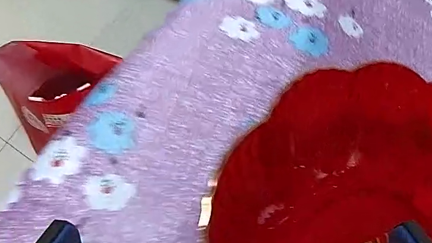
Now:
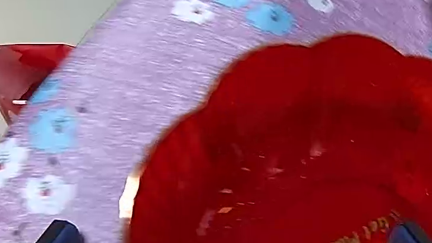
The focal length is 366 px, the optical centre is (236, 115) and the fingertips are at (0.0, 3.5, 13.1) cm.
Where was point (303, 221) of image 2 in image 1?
[336, 226]
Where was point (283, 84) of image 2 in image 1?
[330, 103]
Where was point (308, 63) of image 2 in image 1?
[349, 86]
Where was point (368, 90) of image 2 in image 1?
[398, 111]
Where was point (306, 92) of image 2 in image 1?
[346, 112]
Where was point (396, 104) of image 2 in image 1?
[417, 125]
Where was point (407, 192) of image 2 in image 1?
[422, 205]
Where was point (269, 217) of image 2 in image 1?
[308, 220]
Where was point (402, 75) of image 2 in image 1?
[424, 100]
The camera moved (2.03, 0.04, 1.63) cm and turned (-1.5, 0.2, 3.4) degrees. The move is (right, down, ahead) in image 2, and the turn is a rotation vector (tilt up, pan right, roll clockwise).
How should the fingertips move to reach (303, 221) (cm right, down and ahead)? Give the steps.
Match in image 1: (336, 226)
Lens distortion: too large to triangulate
Depth by eye ≈ 14.2 cm
Right of the camera ≈ 2.7 cm
Down from the camera ≈ 4.3 cm
From the fingertips = (right, down, depth) − fingertips = (2.7, 4.3, 14.2) − (0.0, 3.5, 13.1) = (2.7, 0.8, 1.1) cm
Between the fingers? maybe
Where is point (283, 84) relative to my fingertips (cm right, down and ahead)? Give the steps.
Match in image 1: (330, 103)
Lens distortion: small
With the camera's turn undone = (330, 103) rotated by (1.5, -0.2, -3.4) degrees = (328, 88)
Disparity in x = 328 − 283 = 45 px
Pixels from centre = 328 − 236 = 92 px
Depth = (focal length × move right − pixels from centre × move ahead) ÷ disparity = (366 × 2.03 − 92 × 1.63) ÷ 45 = (742.98 − 149.96) ÷ 45 = 593.02 ÷ 45 = 13.2 cm
Right of the camera = (x − centre x) × depth ÷ focal length = (283 − 236) × 13.2 ÷ 366 = 1.7 cm
Down from the camera = (y − centre y) × depth ÷ focal length = (84 − 115) × 13.2 ÷ 366 = -1.1 cm
From the fingertips = (right, down, depth) − fingertips = (1.7, -1.1, 13.2) − (0.0, 3.5, 13.1) = (1.7, -4.6, 0.1) cm
Between the fingers? no
